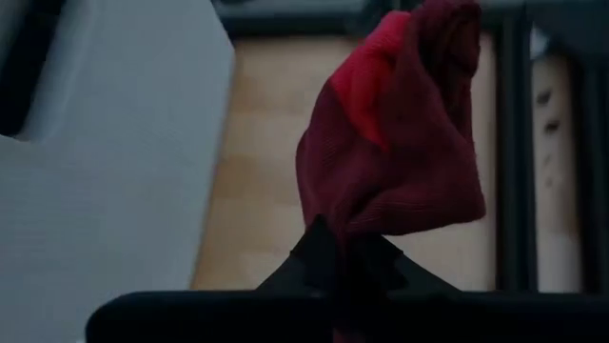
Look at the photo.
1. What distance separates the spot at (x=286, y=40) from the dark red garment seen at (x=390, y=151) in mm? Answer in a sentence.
In the real scene, the spot at (x=286, y=40) and the dark red garment seen at (x=390, y=151) are separated by 249 millimetres, point to point.
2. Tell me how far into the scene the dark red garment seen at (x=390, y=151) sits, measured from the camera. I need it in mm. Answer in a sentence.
The depth of the dark red garment seen at (x=390, y=151) is 96 millimetres.
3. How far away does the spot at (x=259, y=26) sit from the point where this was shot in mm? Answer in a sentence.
In this image, the depth of the spot at (x=259, y=26) is roughly 308 millimetres.
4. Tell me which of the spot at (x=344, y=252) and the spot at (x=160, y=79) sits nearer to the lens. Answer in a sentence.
In the depth comparison of the spot at (x=344, y=252) and the spot at (x=160, y=79), the closer one is the spot at (x=344, y=252).
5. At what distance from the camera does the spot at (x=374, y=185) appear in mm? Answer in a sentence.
The distance from the camera to the spot at (x=374, y=185) is 96 millimetres.
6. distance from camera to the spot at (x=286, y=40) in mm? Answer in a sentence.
The depth at the spot at (x=286, y=40) is 306 millimetres.
